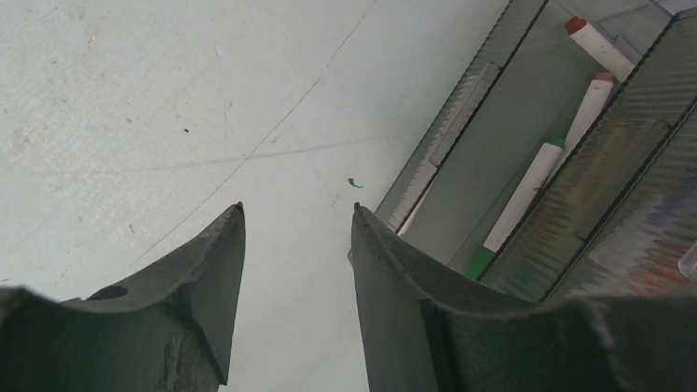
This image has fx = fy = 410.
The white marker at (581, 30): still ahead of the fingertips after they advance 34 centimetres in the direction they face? No
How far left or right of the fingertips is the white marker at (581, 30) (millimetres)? 193 millimetres to the right
